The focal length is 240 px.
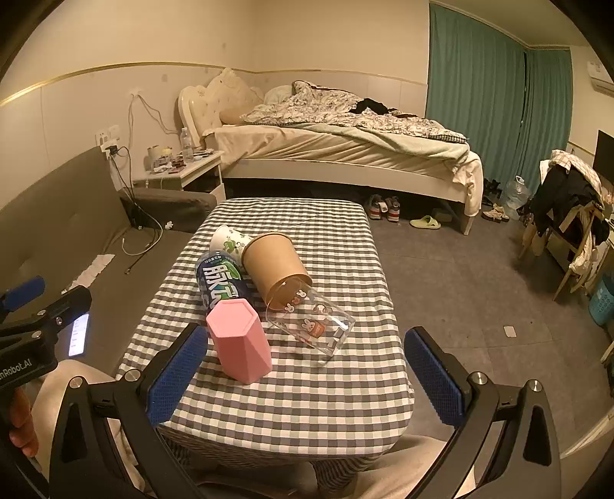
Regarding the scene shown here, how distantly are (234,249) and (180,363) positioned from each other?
1.004ft

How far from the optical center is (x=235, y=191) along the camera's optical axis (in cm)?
175.4

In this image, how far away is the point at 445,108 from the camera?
2095 mm

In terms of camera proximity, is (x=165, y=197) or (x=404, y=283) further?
(x=404, y=283)

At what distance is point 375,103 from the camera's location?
172.5 cm

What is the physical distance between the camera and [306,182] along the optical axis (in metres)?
1.641

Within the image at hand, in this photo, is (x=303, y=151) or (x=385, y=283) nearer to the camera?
(x=385, y=283)

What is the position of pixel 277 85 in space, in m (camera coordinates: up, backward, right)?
(2.066, -2.264, -0.353)

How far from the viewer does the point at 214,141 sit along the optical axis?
1406mm

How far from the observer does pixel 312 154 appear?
1.377 metres

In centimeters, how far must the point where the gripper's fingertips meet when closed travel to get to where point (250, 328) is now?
10.1

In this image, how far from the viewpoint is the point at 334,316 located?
26.6 centimetres

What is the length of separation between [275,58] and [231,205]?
2639mm

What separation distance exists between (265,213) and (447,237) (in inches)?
54.94

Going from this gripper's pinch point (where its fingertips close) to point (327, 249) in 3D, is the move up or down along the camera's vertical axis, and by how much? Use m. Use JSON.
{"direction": "up", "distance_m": 0.053}

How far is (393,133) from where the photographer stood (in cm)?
124.7

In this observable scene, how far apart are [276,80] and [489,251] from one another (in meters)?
2.808

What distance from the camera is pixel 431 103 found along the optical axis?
210.4cm

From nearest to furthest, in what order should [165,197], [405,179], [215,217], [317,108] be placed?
[215,217]
[165,197]
[405,179]
[317,108]

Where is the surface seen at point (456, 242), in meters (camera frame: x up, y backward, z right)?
(0.107, -1.398, 1.033)

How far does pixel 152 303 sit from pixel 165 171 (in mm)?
1011

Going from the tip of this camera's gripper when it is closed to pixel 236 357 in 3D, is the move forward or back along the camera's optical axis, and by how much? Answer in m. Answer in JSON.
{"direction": "forward", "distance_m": 0.091}

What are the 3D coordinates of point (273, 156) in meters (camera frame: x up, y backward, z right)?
(0.658, -1.422, -0.218)

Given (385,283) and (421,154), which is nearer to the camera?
(385,283)

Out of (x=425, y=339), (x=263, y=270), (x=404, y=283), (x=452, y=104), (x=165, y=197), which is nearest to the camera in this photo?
(x=425, y=339)

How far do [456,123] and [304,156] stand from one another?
7.550 feet

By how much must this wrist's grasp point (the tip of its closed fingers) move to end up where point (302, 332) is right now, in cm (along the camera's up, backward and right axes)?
(-5.0, -13.6, -0.6)
